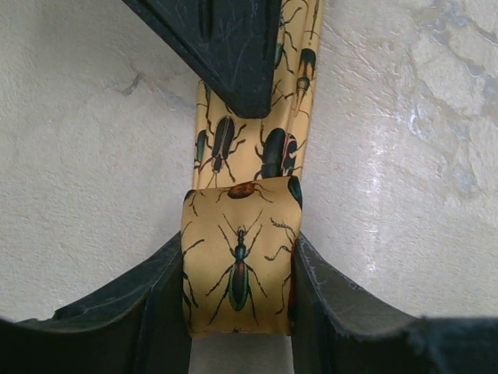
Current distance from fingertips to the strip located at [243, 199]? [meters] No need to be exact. 0.03 m
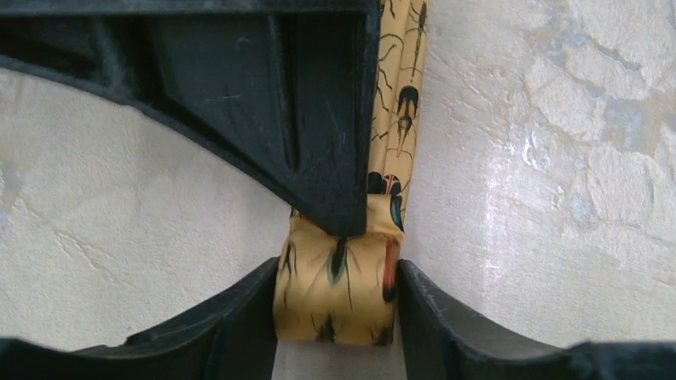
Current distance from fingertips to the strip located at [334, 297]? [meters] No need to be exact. 0.03 m
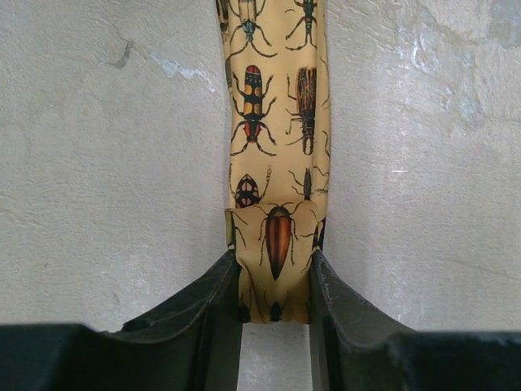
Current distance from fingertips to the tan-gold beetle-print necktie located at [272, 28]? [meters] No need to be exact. 0.09 m
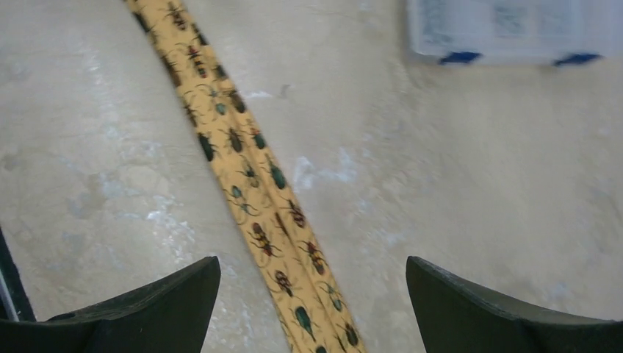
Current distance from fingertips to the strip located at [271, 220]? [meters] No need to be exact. 0.13 m
